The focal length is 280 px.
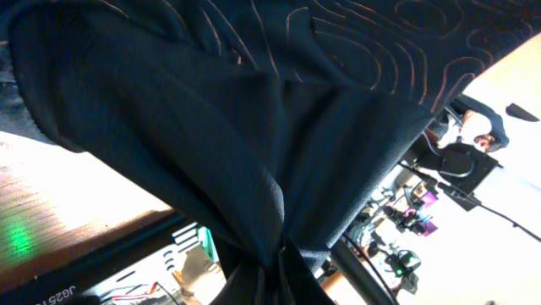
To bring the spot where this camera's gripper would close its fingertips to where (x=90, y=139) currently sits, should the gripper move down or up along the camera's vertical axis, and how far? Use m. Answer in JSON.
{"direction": "up", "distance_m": 0.040}

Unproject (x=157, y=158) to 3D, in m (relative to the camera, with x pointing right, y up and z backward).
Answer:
(-0.052, -0.002, -0.124)

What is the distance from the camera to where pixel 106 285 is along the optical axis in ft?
0.707

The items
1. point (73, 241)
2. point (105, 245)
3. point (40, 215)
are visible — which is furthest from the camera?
point (105, 245)

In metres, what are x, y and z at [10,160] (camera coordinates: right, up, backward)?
(-0.124, -0.004, -0.128)

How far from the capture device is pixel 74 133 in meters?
0.117

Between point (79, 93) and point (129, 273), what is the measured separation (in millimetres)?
171

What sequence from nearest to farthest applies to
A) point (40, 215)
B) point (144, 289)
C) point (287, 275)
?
1. point (287, 275)
2. point (40, 215)
3. point (144, 289)

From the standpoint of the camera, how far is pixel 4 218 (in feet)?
0.487

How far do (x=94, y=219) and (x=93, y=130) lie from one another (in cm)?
10.7

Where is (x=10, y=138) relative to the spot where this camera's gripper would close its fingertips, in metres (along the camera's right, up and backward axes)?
(-0.117, 0.040, -0.027)

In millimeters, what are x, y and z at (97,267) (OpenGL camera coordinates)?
(-138, -90, -213)

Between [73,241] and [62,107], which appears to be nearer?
[62,107]

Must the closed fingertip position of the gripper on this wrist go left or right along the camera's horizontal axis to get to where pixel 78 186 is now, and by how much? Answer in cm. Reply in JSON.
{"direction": "left", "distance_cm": 11.9}

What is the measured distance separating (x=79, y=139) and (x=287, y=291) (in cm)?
11.1

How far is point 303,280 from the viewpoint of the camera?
0.064 m

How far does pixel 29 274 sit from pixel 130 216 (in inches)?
2.80

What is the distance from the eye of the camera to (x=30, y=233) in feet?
0.548

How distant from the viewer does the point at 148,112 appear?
12.3 centimetres

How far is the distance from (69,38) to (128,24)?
0.080 feet

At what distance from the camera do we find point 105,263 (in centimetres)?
21.6

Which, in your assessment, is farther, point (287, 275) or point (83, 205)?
point (83, 205)

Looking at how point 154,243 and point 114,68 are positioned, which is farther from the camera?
point 154,243

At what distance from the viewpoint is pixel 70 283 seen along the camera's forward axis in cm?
20.3

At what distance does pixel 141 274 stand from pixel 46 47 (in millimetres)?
198

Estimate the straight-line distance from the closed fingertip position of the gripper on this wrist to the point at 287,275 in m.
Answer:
0.029

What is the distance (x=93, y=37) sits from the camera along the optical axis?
0.371ft
